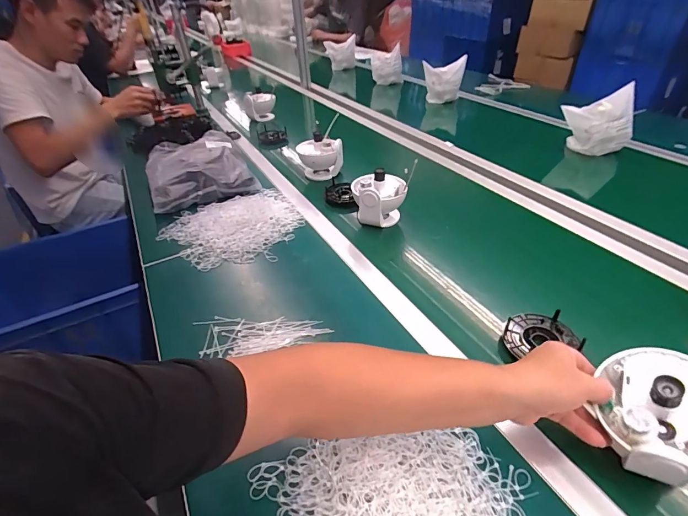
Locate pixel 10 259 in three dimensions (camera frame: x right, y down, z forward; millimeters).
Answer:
(-1048, 6, 1176)

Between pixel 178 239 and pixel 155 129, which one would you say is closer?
pixel 178 239

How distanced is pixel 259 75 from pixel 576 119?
198.9cm

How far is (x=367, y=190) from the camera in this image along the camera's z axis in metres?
0.764

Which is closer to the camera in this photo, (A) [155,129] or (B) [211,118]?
(A) [155,129]

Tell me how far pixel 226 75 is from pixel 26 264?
1427mm

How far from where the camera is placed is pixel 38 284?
3.861 ft

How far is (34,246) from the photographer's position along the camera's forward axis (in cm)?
120.5

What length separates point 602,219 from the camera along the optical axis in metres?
0.801

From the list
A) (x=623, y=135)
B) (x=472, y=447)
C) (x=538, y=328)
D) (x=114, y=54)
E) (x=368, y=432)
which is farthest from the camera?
(x=114, y=54)

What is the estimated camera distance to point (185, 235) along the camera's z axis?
0.822 metres

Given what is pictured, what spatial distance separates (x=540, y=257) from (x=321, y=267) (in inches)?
18.78

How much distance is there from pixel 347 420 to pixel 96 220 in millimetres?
1240

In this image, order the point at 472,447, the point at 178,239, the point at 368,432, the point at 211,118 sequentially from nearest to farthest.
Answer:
the point at 368,432
the point at 472,447
the point at 178,239
the point at 211,118

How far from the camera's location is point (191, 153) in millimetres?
994

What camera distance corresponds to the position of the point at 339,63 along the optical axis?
2135mm

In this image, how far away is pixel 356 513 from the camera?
36.8 cm

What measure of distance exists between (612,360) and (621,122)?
0.850 metres

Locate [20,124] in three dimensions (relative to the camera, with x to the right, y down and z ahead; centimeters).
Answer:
(-85.9, -35.4, 99.6)

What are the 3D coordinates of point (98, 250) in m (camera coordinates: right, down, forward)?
(-0.818, -0.025, 1.248)

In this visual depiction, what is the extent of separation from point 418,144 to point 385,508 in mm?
1131

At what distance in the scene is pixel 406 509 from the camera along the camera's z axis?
362 millimetres
